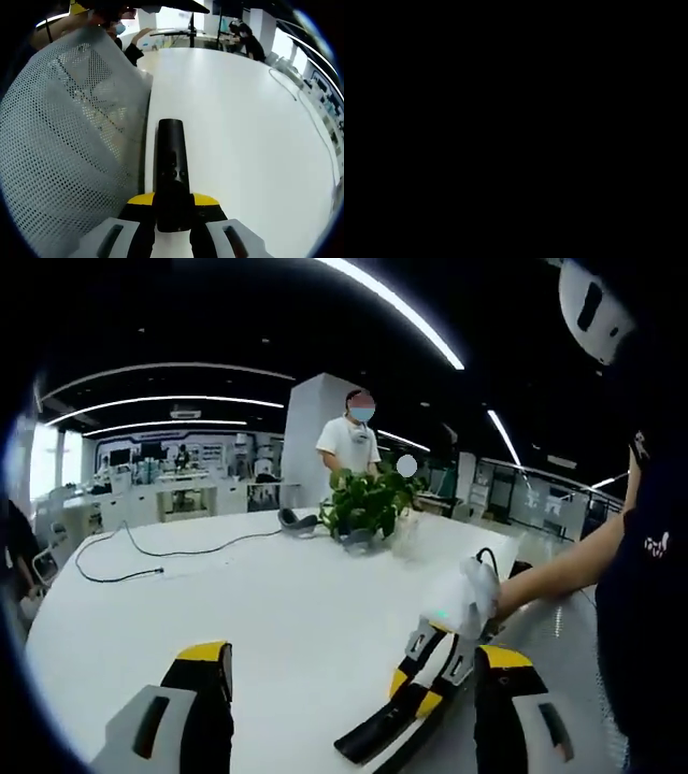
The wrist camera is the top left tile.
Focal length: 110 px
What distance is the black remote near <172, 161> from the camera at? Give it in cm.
13.0 centimetres
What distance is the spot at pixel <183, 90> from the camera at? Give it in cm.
23.9 centimetres
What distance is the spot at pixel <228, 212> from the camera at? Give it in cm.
10.8 centimetres
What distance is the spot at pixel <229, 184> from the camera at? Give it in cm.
12.8 centimetres
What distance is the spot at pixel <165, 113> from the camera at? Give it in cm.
19.8 centimetres
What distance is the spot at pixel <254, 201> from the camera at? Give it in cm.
10.9 centimetres
